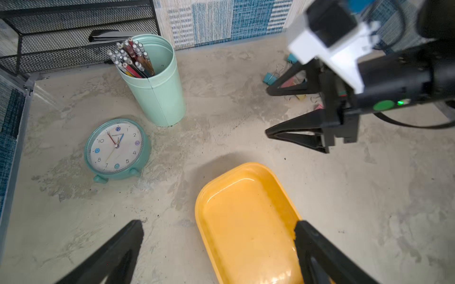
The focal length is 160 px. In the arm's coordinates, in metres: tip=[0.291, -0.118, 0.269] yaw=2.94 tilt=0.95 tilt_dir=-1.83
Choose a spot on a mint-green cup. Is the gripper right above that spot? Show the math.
Mint-green cup: at (157, 92)
Going straight down, the gripper lands at: (211, 226)
Gap right in the image ≈ -0.106 m
Gap up in the image ≈ 0.208 m
Image right, in the arm's axes = (cos(yaw), sin(yaw)) = (cos(2.94), sin(2.94)) = (-0.980, 0.200)
Image up, in the arm's axes = (-sin(yaw), cos(yaw)) = (-0.200, -0.980)
Move = gap right · image right + gap up · image up = -0.106 · (-0.980, 0.200) + 0.208 · (-0.200, -0.980) = (0.062, -0.225) m
Goal = tip + move = (0.291, -0.118) + (0.062, -0.225) = (0.353, -0.343) m
Length of the move = √(0.062² + (-0.225)²) = 0.233 m
Lined up (within 0.02 m)? 0.233 ≥ 0.02, so no
